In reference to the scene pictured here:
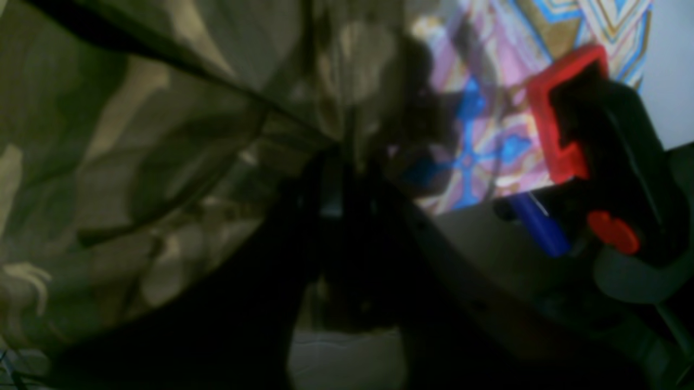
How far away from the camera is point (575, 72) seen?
4.44 inches

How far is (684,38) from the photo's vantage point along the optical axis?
0.431 ft

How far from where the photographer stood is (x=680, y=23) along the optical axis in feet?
0.416

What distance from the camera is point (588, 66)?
113mm

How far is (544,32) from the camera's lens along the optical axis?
0.110 meters
